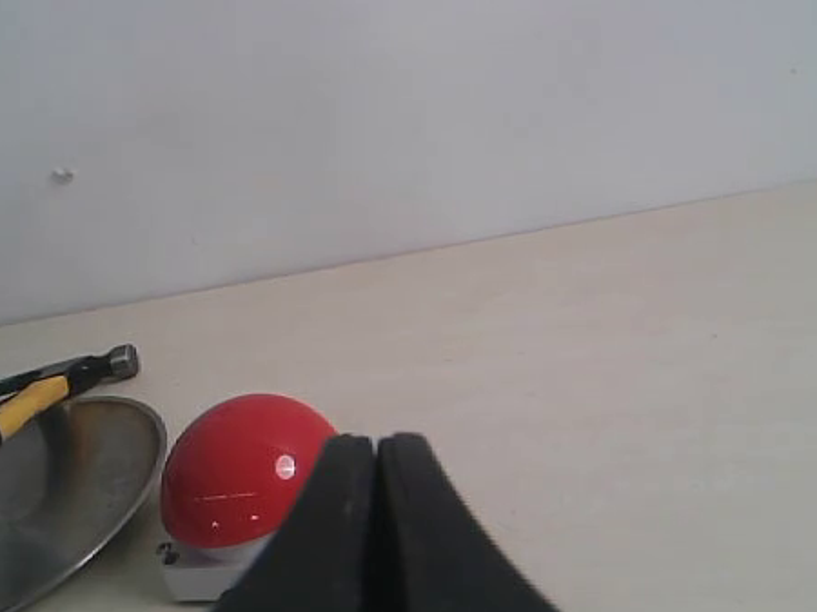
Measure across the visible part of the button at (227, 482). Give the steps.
True size ≈ 10.0 cm
Edge pixels: (167, 586), (279, 395)
Size in the image = sqrt((279 - 167)^2 + (586 - 395)^2) = 221 px
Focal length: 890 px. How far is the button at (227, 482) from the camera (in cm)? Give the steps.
Distance from the camera = focal length * true size / size in the image = 890 * 10.0 / 221 = 40.3 cm
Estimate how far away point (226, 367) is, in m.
0.614
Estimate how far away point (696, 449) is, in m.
0.418
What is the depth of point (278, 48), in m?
0.630
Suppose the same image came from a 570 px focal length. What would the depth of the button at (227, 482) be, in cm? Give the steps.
Distance from the camera = focal length * true size / size in the image = 570 * 10.0 / 221 = 25.8 cm
